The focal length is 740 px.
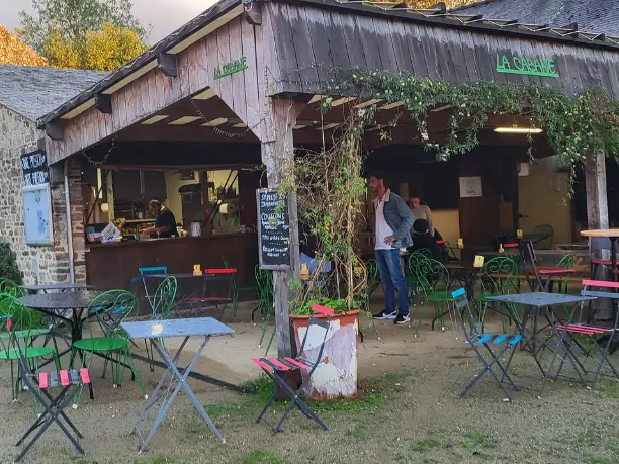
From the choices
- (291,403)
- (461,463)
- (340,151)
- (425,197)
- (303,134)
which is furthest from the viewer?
(425,197)

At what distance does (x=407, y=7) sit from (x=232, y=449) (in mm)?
3777

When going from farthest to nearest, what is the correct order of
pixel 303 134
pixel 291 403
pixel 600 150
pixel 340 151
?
pixel 303 134 → pixel 600 150 → pixel 340 151 → pixel 291 403

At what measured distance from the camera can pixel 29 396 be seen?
5438mm

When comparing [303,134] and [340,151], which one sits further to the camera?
[303,134]

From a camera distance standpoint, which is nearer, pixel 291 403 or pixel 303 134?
pixel 291 403

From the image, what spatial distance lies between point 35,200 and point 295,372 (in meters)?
5.99

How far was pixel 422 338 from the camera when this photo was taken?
7.18 metres

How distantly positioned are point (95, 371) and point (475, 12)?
1420 centimetres

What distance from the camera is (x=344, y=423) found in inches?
179

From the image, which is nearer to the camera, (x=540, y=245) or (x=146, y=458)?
(x=146, y=458)

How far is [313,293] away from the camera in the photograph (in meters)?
5.27

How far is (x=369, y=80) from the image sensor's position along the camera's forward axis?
5646mm

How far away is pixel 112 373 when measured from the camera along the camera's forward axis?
5.93 m

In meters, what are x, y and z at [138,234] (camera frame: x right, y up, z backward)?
(-2.42, -0.03, -10.54)

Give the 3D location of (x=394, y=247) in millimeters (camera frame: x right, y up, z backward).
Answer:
(907, -161, -7819)

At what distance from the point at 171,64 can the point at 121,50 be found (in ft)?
71.7

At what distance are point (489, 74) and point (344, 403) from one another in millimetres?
3397

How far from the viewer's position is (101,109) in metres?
7.89

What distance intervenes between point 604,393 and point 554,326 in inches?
22.0

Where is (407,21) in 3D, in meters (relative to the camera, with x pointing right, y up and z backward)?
(0.80, 1.73, -6.10)

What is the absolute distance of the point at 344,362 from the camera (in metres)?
5.01

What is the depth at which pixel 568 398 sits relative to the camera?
4.92m
